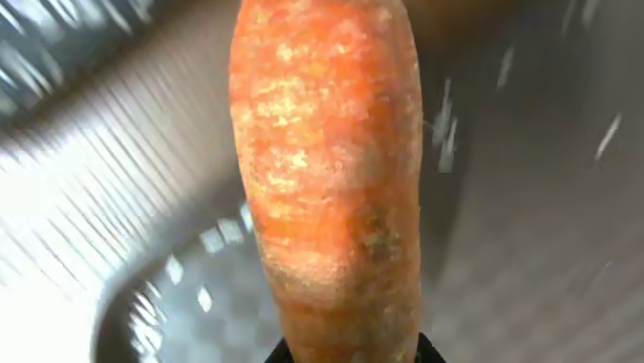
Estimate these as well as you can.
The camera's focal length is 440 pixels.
Prompt: quick check: the spot at 466,176 or the carrot at pixel 324,200 closer to cam?
Response: carrot at pixel 324,200

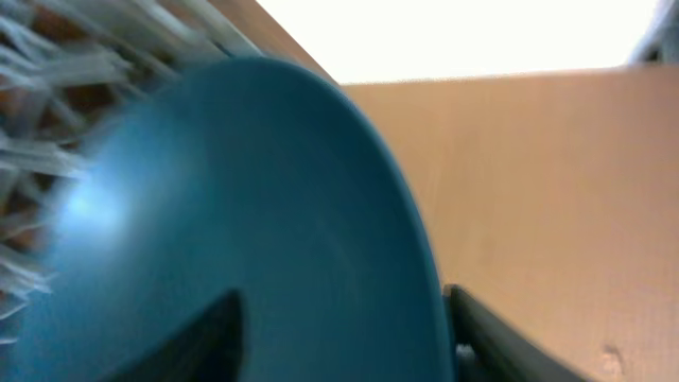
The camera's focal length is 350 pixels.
Prompt: quick check: the spot at 643,233 or the spot at 53,110 closer to cam?
Response: spot at 53,110

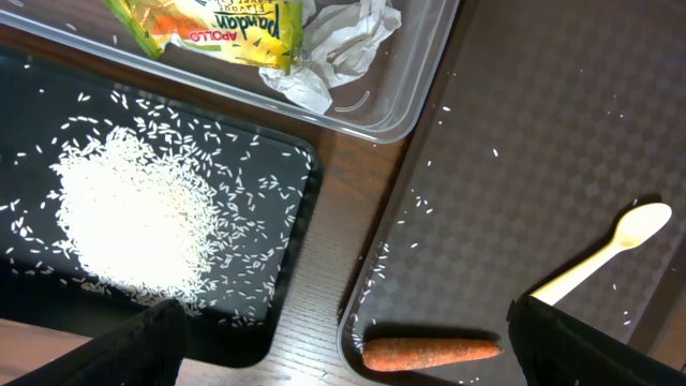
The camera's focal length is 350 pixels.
Prompt: quick check: the wrapper at pixel 214,26 or the spot at 362,95 closer to cam?
Response: wrapper at pixel 214,26

